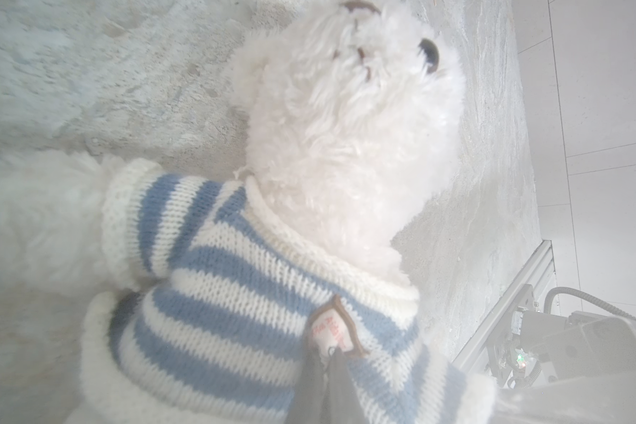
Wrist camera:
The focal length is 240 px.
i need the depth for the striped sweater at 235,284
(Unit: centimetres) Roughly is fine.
8 cm.
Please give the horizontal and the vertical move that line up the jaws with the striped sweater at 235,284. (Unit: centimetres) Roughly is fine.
Correction is 3 cm to the left and 4 cm up.
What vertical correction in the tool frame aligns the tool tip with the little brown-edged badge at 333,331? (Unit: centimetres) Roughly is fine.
Estimate: 2 cm up.
